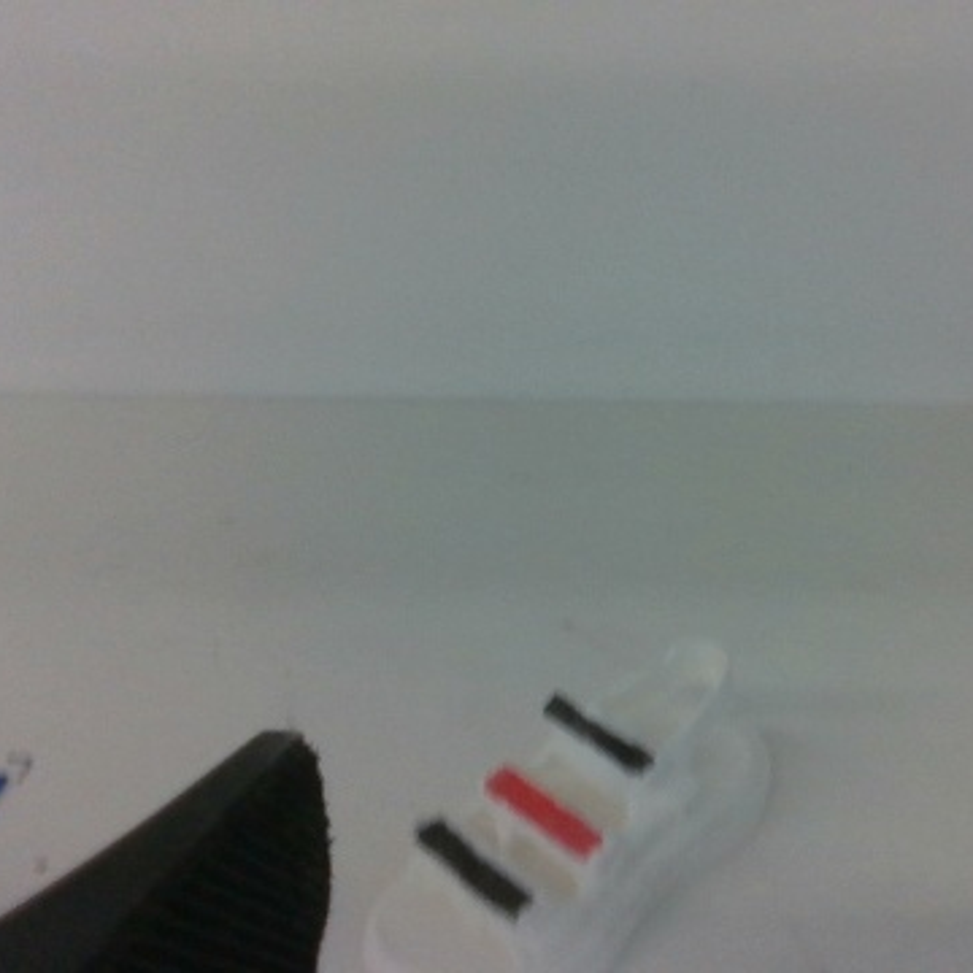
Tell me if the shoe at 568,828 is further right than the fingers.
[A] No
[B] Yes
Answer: A
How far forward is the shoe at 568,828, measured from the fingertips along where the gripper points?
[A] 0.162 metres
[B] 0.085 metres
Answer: A
